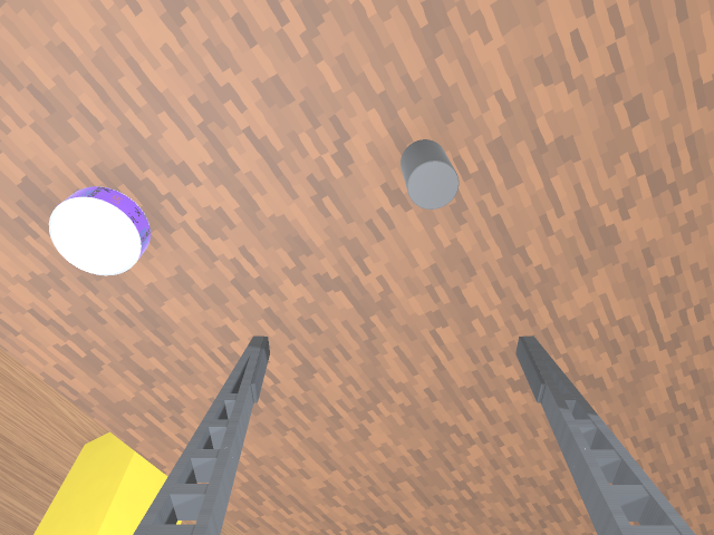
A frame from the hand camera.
Looking at the point at x=360, y=292 and the can near x=99, y=231, the camera sits closer to the can near x=99, y=231.
Seen from the camera, the cylinder near x=428, y=174 lies at a depth of 400 millimetres.
Of the point at x=41, y=95 and the point at x=643, y=370, the more distant from the viewpoint is the point at x=643, y=370.
In camera coordinates, the point at x=365, y=406 has a depth of 628 millimetres.
The distance from the can near x=99, y=231 to the cylinder near x=428, y=174 is 311 millimetres.
